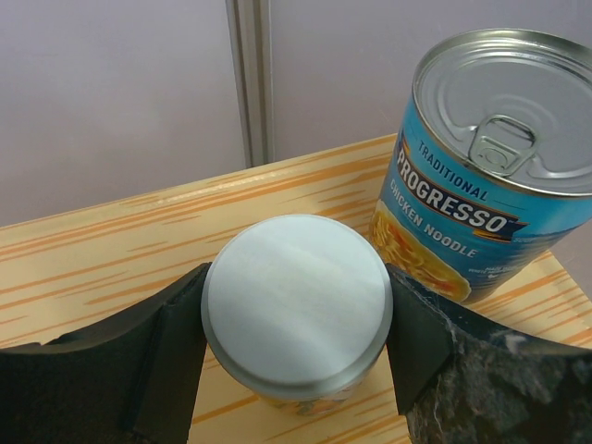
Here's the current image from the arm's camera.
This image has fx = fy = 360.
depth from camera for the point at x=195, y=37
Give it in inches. approximately 13.4 in
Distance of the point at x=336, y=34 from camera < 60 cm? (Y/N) Y
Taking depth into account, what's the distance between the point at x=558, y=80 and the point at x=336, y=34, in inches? approximately 8.5 in
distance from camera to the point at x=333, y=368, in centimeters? approximately 10.9 cm
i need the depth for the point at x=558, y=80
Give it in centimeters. approximately 14.0 cm
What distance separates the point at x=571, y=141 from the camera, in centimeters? approximately 12.5 cm
